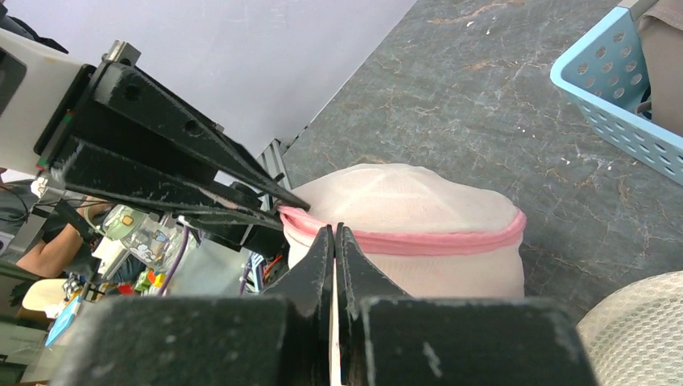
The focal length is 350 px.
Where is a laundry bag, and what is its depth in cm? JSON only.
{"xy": [437, 228], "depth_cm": 16.9}
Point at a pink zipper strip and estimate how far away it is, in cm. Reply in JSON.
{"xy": [458, 243], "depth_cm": 16.6}
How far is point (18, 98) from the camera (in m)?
0.15
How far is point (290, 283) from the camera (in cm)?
8.6
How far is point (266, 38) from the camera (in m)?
0.68
